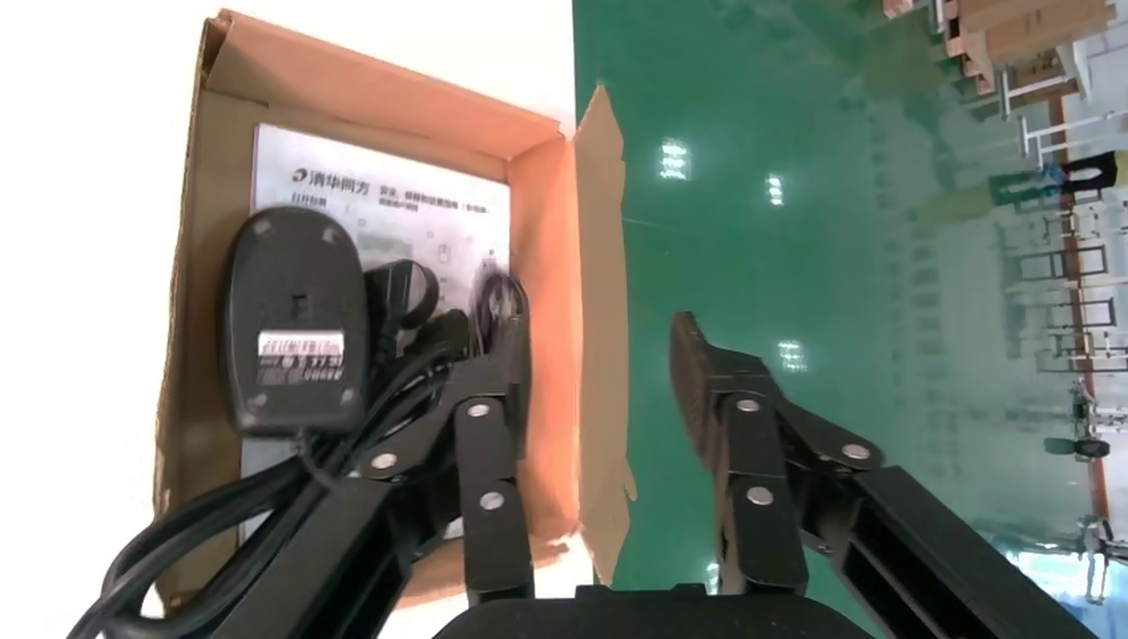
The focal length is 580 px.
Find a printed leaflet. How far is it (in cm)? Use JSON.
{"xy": [399, 172], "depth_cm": 30.4}
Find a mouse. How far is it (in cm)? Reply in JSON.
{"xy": [295, 320], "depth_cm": 23.4}
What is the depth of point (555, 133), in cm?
32.1
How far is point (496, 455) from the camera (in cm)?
11.1
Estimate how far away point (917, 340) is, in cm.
261.6
